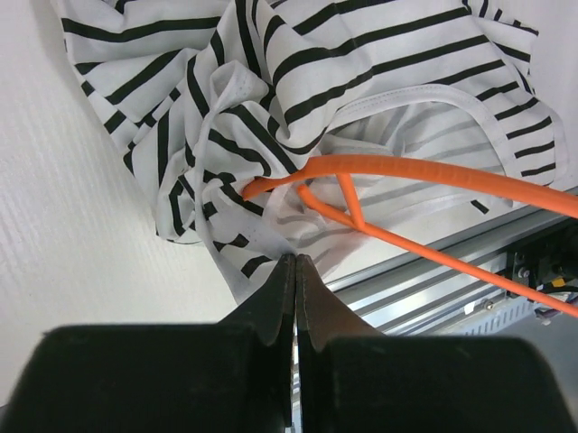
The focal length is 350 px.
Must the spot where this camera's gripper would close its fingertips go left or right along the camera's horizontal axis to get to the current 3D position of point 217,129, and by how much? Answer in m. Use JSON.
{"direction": "left", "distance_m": 0.036}

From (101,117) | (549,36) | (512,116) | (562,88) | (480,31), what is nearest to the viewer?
(101,117)

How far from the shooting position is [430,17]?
21.2 centimetres

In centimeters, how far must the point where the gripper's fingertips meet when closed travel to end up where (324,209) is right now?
6.6

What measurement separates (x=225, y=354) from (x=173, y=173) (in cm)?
16.7

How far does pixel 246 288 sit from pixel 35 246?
136 millimetres

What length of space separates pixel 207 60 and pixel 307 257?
10.6cm

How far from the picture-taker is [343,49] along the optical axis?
16.7cm

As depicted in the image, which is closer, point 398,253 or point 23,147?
point 23,147

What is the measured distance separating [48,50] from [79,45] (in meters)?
0.030

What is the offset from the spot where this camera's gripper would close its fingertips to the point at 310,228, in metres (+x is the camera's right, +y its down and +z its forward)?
(0.009, -0.012, 0.067)

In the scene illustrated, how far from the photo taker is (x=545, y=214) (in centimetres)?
40.6

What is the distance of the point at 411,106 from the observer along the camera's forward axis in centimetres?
22.6

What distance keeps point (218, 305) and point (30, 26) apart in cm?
19.7

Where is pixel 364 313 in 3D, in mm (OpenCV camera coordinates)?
(67, 91, 333)

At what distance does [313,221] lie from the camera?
21.7 cm

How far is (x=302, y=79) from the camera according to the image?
15.0cm

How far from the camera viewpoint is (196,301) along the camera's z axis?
10.03 inches

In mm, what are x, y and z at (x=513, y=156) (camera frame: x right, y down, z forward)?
(161, -44, 256)

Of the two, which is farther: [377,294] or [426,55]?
[377,294]

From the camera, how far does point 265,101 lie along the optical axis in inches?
6.48

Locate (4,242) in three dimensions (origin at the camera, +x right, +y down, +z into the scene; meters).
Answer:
(-0.160, 0.014, 0.193)

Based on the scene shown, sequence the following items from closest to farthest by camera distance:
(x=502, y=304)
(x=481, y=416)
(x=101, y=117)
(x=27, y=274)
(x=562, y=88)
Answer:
(x=481, y=416)
(x=101, y=117)
(x=27, y=274)
(x=562, y=88)
(x=502, y=304)

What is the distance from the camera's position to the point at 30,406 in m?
0.030

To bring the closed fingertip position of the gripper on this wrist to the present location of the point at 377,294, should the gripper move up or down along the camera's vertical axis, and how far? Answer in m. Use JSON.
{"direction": "down", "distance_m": 0.054}

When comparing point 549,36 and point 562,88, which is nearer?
point 549,36

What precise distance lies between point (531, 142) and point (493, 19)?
10.3 cm
